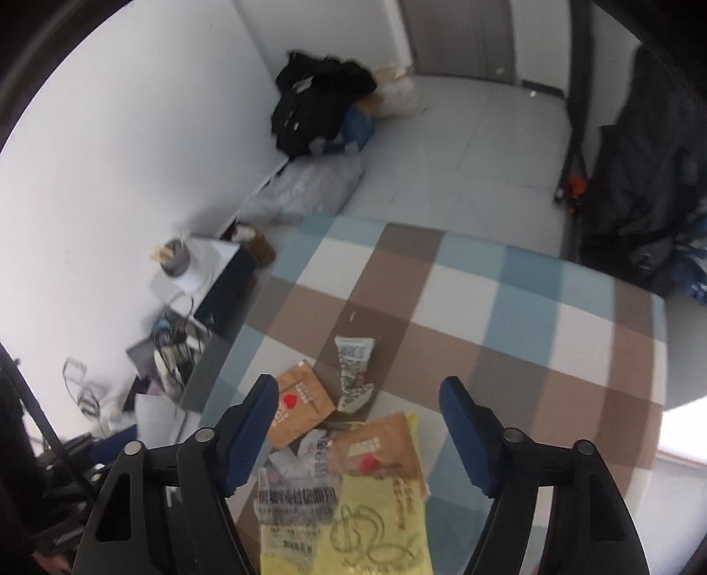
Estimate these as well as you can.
Prompt: closer to camera: the spot at (264, 329) or the spot at (248, 154)?
[1] the spot at (264, 329)
[2] the spot at (248, 154)
Response: 1

Prompt: What's the distance from my viewpoint to the spot at (300, 221)?
[1] 0.227 m
[2] 1.711 m
[3] 0.445 m
[4] 0.873 m
Response: 4

Prompt: How much extra distance from the camera does the spot at (387, 176) have compared with the spot at (358, 297)?
[1] 0.729 m
[2] 1.049 m
Response: 1

